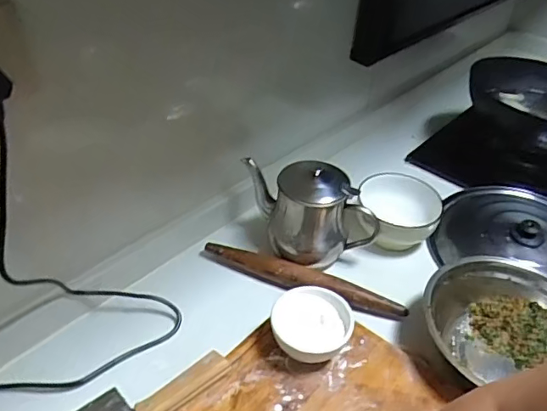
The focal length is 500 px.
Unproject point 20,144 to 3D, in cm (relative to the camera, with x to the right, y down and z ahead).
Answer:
(-53.9, -13.0, 111.7)

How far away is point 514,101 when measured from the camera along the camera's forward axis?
38.68 inches

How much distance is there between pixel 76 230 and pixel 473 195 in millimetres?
894

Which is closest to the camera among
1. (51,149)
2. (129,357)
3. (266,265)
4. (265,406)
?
(265,406)

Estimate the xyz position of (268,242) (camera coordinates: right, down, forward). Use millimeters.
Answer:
(-7, 55, 746)

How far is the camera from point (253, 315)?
752 mm

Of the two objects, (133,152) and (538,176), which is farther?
(133,152)

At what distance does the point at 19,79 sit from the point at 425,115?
0.901m

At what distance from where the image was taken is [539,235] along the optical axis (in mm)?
761

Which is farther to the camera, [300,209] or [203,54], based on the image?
[203,54]

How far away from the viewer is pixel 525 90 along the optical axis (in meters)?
0.981

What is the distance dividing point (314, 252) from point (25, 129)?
72.6cm

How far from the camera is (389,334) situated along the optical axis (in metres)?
0.695

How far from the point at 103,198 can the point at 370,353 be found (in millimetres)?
820

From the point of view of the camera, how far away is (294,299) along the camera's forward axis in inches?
24.68

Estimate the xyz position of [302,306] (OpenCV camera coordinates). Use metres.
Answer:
(0.036, 0.126, 0.623)

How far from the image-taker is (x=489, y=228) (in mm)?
804

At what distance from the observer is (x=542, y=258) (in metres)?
0.750

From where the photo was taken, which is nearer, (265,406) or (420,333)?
(265,406)

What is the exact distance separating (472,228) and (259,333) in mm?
402

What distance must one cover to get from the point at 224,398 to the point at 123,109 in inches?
29.13

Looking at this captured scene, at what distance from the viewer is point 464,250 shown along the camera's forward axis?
78.2 cm

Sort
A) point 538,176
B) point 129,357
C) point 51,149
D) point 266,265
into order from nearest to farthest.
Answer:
point 129,357, point 266,265, point 538,176, point 51,149
